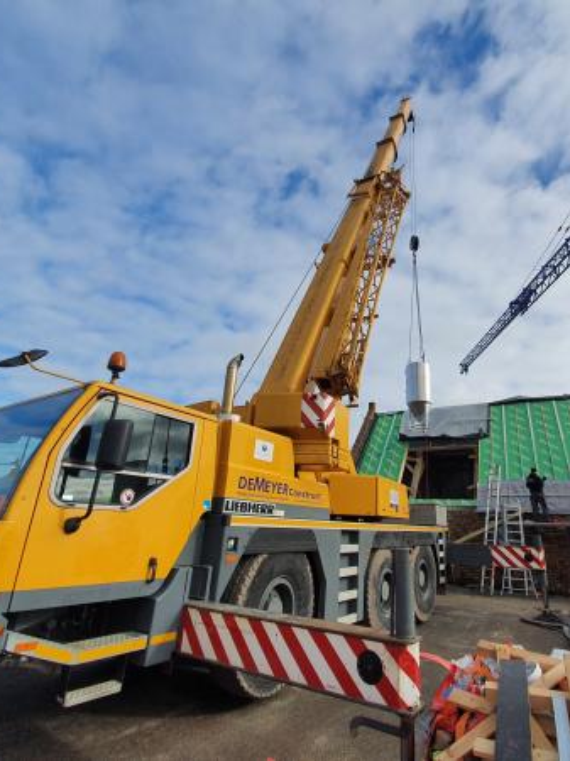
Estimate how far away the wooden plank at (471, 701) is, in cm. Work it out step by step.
Edges: (450, 694), (494, 709)
Actual size ≈ 29.1 cm
Size in the image = √((494 − 450)² + (709 − 694)²) = 46 px
Focal length ≈ 450 px
Distance from the camera = focal length × actual size ÷ size in the image = 450 × 29.1 ÷ 46 = 284.7 cm
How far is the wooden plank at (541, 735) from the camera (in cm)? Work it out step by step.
Edges: (531, 715), (546, 755)
Actual size ≈ 23.9 cm
Size in the image = √((546 − 531)² + (755 − 715)²) = 43 px
Distance from the camera = focal length × actual size ÷ size in the image = 450 × 23.9 ÷ 43 = 250.1 cm
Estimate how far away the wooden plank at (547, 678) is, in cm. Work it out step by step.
Edges: (537, 687), (562, 664)
Actual size ≈ 22.7 cm
Size in the image = √((562 − 537)² + (687 − 664)²) = 34 px
Distance from the camera = focal length × actual size ÷ size in the image = 450 × 22.7 ÷ 34 = 300.4 cm
